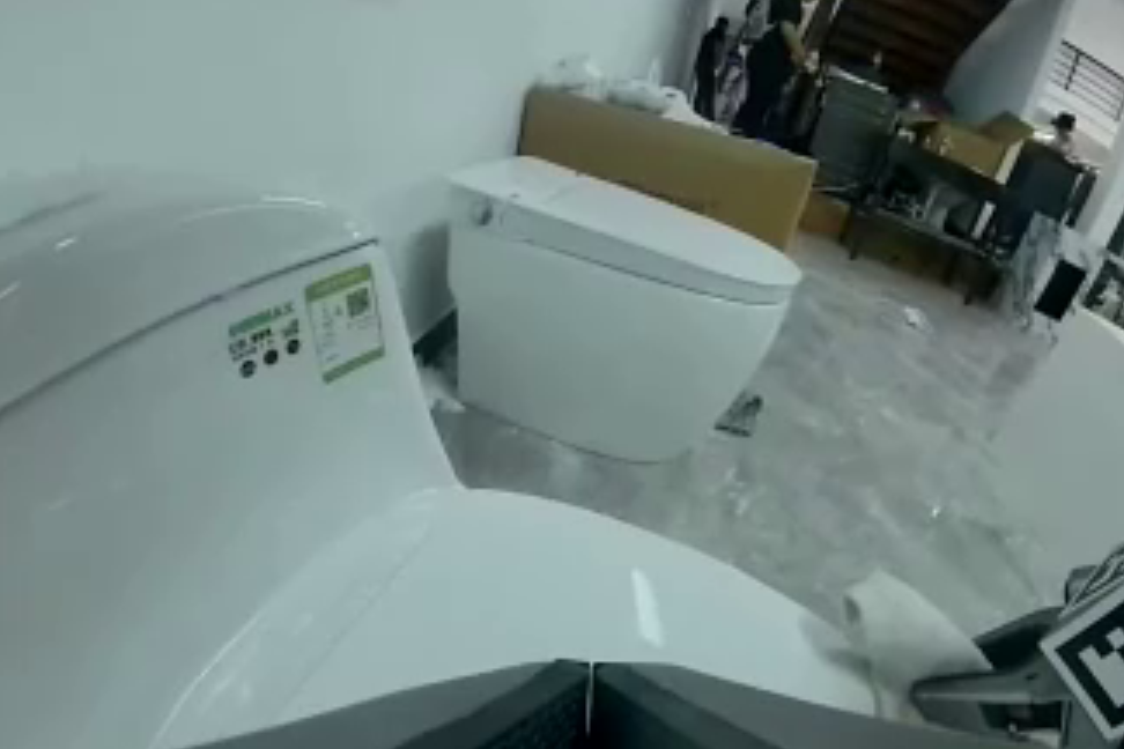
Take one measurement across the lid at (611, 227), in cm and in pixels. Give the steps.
True size ≈ 65.6 cm
Opposite edges: (457, 176), (792, 287)
Size in pixels = sqrt((792 - 457)^2 + (287 - 176)^2) = 353 px
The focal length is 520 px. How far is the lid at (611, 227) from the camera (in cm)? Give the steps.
Distance = focal length * true size / size in pixels = 520 * 65.6 / 353 = 96.6 cm
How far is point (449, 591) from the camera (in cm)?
30.0
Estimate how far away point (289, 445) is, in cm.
31.5
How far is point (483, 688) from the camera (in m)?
0.091
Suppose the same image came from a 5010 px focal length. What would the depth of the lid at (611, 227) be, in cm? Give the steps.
Distance = focal length * true size / size in pixels = 5010 * 65.6 / 353 = 931.0 cm
